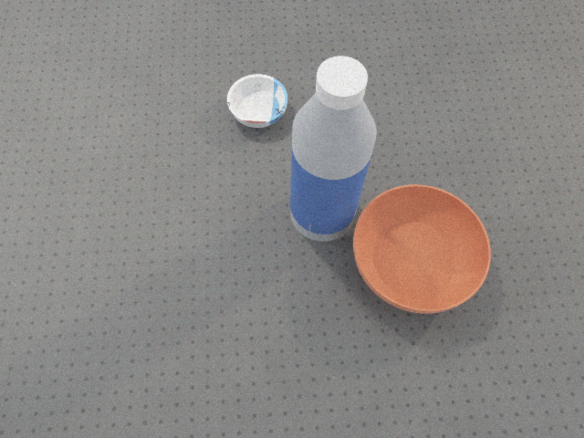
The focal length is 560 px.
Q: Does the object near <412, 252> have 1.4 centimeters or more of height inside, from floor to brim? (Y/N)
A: Y
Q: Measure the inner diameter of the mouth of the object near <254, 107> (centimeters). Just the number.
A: 5.1
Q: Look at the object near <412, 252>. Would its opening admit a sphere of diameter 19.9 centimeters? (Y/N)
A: N
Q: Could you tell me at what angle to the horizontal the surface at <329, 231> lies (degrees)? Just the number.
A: 90
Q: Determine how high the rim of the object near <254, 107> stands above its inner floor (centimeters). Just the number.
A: 1.4
